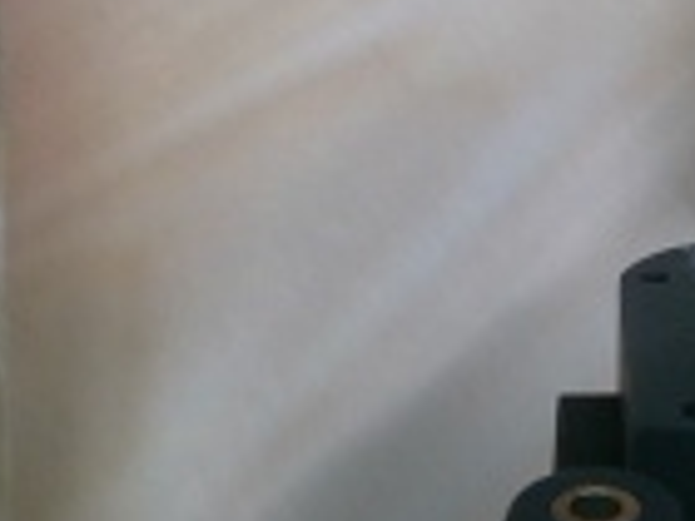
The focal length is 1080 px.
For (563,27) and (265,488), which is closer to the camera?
(265,488)

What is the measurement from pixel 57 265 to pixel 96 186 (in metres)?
0.012

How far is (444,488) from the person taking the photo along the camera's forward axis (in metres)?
0.134

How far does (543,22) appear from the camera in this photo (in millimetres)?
161

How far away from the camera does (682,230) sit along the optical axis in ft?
0.476

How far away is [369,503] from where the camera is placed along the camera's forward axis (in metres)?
0.135

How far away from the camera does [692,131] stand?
0.495ft

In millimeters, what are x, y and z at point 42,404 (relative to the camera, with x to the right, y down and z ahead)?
(-36, 18, 145)

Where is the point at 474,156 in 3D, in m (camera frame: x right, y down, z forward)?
(0.018, -0.015, 0.153)

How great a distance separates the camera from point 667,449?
7.4 centimetres

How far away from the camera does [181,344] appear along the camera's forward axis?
0.146 m

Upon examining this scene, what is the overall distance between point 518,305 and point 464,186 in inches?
0.76

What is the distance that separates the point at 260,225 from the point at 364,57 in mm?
30

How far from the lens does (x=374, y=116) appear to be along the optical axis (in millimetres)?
157

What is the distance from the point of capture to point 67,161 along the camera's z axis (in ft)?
0.521

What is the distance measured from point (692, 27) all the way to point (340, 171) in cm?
5.8

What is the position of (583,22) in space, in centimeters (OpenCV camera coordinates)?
(3.5, -3.6, 16.0)

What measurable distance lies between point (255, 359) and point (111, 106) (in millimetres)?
43

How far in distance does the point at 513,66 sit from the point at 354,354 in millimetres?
49
